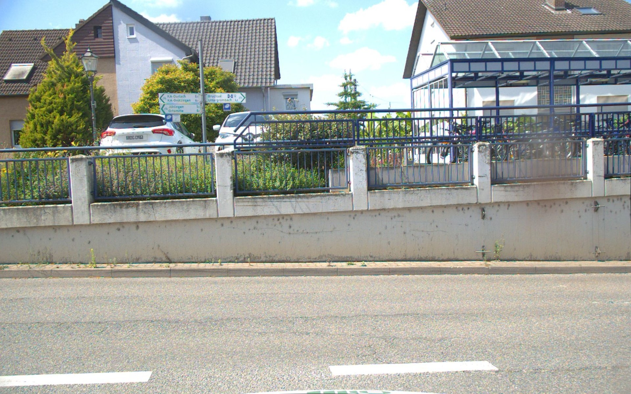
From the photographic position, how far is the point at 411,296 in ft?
26.1

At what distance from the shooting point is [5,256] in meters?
9.48

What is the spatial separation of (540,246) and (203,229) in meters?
6.86

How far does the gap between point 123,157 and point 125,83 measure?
1993cm

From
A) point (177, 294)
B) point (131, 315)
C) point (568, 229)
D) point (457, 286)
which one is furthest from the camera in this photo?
point (568, 229)

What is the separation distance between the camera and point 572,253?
11123 millimetres

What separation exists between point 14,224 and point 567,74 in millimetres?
14356

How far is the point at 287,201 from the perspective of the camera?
10.0 metres

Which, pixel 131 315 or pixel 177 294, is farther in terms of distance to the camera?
pixel 177 294

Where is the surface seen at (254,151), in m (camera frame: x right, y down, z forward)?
(-1.36, -0.85, 11.00)

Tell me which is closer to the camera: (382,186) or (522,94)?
(382,186)

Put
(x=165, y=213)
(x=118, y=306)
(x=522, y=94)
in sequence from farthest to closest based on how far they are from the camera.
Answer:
(x=522, y=94), (x=165, y=213), (x=118, y=306)

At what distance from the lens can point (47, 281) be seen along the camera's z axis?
351 inches

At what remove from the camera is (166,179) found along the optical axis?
10037mm

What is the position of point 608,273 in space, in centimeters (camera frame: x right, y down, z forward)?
(571, 151, 1052)

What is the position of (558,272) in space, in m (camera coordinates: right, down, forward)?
(4.72, 1.49, 10.54)

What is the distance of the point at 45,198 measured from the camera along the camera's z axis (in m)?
9.58

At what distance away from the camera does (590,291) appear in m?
8.65

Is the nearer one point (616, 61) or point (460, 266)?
point (460, 266)

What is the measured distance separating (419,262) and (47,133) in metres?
19.9

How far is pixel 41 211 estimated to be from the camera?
9418mm

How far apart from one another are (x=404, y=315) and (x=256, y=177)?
4.74m

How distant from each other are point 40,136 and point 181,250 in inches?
679
